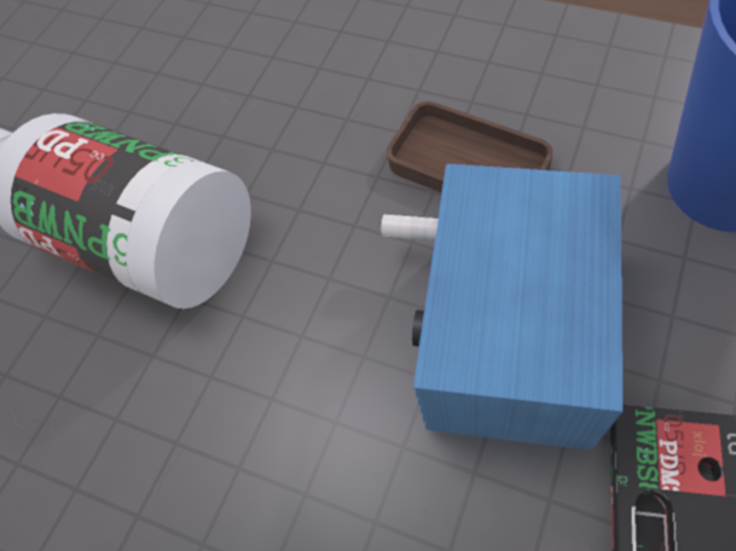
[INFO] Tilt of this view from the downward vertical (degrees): 28°
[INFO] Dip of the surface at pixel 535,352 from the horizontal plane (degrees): 0°
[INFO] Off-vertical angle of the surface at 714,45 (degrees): 7°
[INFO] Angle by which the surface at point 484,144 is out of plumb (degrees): 90°
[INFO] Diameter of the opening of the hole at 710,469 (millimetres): 10 mm
